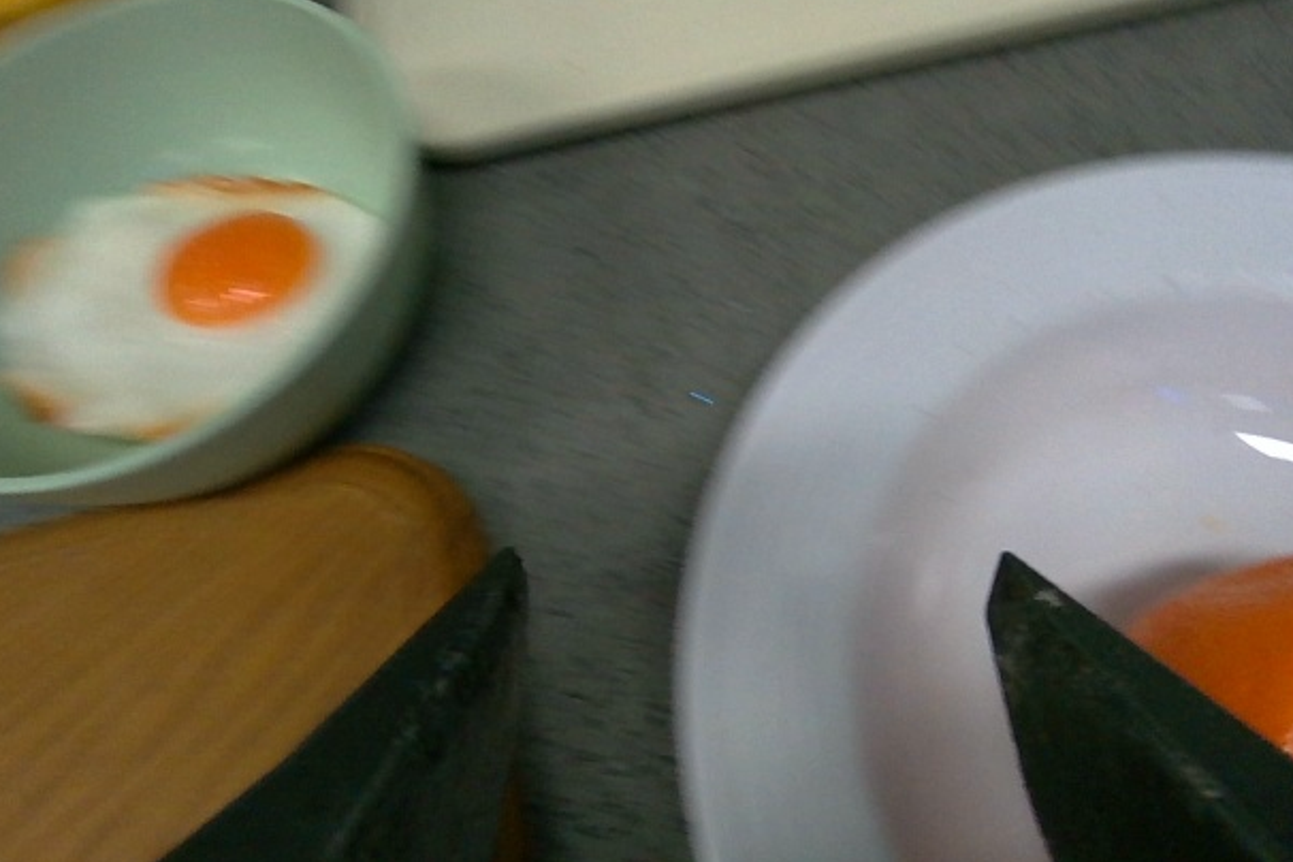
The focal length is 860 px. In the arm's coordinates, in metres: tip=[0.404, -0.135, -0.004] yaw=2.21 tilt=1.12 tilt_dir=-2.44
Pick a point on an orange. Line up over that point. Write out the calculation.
Orange: at (1257, 636)
Going straight down, the gripper lands at: (757, 716)
Error right in the image ≈ 0.077 m
Error up in the image ≈ 0.005 m
Image right, in the arm's axes = (cos(yaw), sin(yaw)) = (cos(2.21), sin(2.21)) = (-0.597, 0.803)
Image up, in the arm's axes = (-sin(yaw), cos(yaw)) = (-0.803, -0.597)
Move = error right × image right + error up × image up = 0.077 × (-0.597, 0.803) + 0.005 × (-0.803, -0.597) = (-0.050, 0.059) m
Goal = tip + move = (0.404, -0.135) + (-0.050, 0.059) = (0.354, -0.076) m
Distance to move = √((-0.050)² + 0.059²) = 0.077 m
Lined up before moving (within 0.02 m)? 0.077 ≥ 0.02, so no
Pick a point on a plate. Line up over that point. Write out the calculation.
Plate: at (1087, 376)
Going straight down, the gripper lands at: (757, 716)
Error right in the image ≈ 0.076 m
Error up in the image ≈ 0.073 m
Image right, in the arm's axes = (cos(yaw), sin(yaw)) = (cos(2.21), sin(2.21)) = (-0.597, 0.803)
Image up, in the arm's axes = (-sin(yaw), cos(yaw)) = (-0.803, -0.597)
Move = error right × image right + error up × image up = 0.076 × (-0.597, 0.803) + 0.073 × (-0.803, -0.597) = (-0.104, 0.017) m
Goal = tip + move = (0.404, -0.135) + (-0.104, 0.017) = (0.300, -0.118) m
Distance to move = √((-0.104)² + 0.017²) = 0.105 m
Lined up before moving (within 0.02 m)? 0.105 ≥ 0.02, so no
